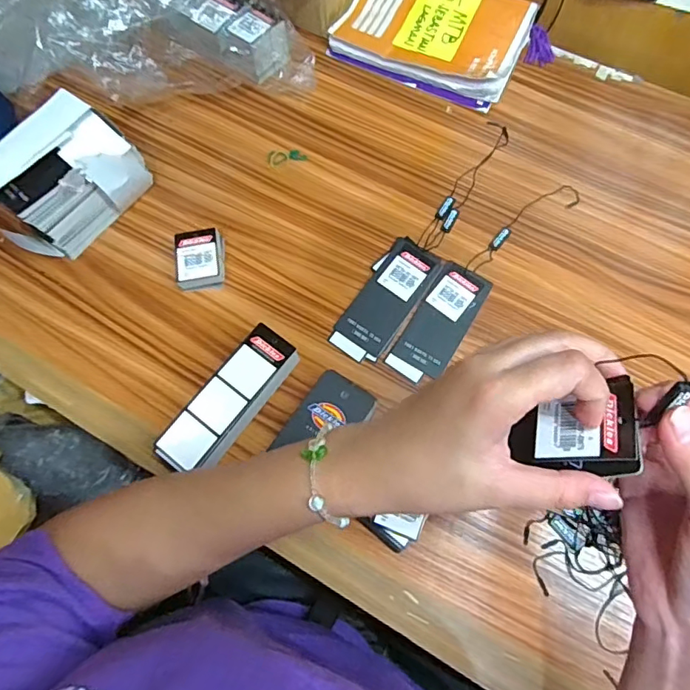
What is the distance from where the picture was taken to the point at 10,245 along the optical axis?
506 mm

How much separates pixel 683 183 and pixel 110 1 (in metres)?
0.62

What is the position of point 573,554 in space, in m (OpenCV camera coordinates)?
(0.178, 0.161, 0.386)

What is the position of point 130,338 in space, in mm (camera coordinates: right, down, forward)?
(-192, -8, 470)

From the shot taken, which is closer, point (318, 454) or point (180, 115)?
point (318, 454)

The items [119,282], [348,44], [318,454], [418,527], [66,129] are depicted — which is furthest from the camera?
[348,44]

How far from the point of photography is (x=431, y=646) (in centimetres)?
38.1

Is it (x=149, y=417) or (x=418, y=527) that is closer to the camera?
(x=418, y=527)

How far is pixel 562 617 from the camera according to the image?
37.3cm

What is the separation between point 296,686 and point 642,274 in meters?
0.43

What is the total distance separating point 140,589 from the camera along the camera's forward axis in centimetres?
29.6

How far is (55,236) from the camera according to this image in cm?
46.2

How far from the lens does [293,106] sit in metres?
0.54

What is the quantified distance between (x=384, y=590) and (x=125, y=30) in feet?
1.92

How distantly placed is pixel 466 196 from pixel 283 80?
9.58 inches

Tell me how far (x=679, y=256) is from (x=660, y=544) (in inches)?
13.12

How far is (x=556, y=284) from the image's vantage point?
1.506 ft

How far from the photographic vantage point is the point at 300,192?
512mm

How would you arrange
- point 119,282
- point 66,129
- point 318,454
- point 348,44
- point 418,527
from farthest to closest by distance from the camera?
point 348,44, point 119,282, point 66,129, point 418,527, point 318,454

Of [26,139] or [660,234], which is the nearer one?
[26,139]

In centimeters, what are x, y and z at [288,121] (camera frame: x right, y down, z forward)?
(-6.2, -24.5, 53.5)

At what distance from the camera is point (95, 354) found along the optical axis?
1.533 feet

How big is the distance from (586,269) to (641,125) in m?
0.20
